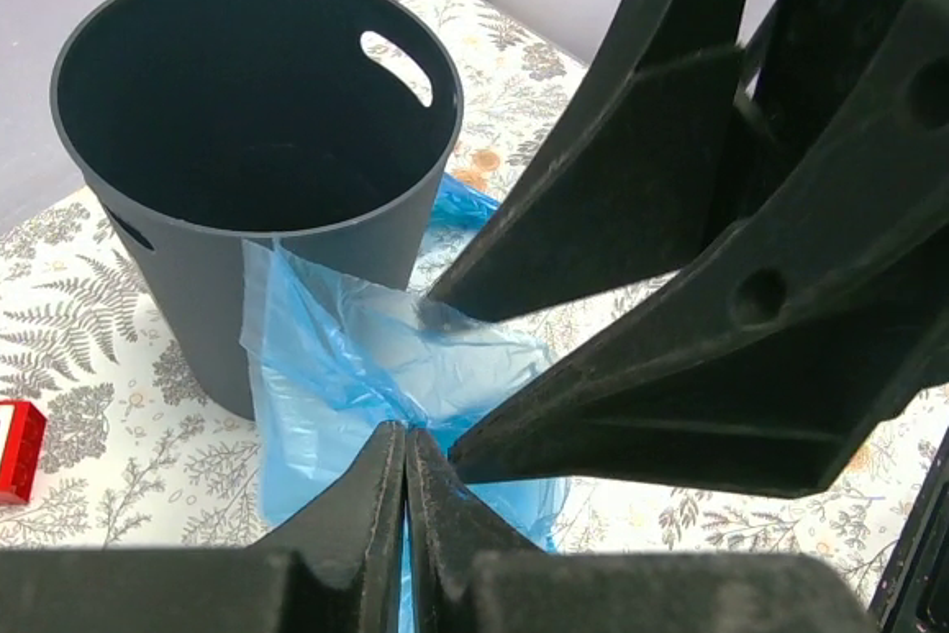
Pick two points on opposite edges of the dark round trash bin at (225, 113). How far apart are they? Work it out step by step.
True size ≈ 18.7 cm
Edge pixels: (124, 240), (448, 57)
Apparent size = √((448 - 124)² + (240 - 57)²) = 372 px
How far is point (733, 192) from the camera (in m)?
0.150
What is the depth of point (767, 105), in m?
0.132
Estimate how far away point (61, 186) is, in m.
0.555
